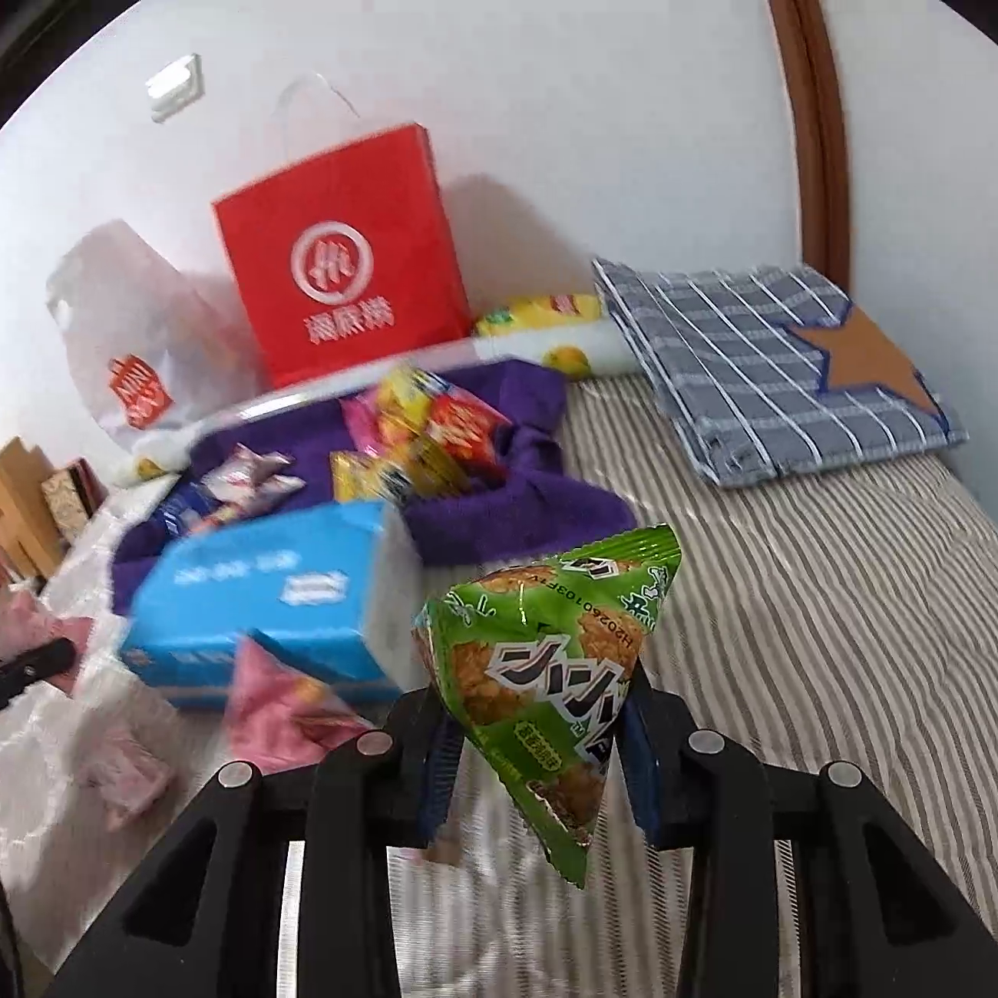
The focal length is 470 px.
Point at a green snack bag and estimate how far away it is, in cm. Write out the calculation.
Location: (530, 652)
Edges: (417, 644), (621, 705)
Size in pixels = sqrt((621 - 417)^2 + (705 - 644)^2) = 213 px
True size: about 4.6 cm
Distance = focal length * true size / size in pixels = 470 * 4.6 / 213 = 10.2 cm
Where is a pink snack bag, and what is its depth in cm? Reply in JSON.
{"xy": [283, 718], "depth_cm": 13.5}
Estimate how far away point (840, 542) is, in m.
0.230
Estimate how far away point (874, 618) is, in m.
0.189
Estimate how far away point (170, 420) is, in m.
0.416
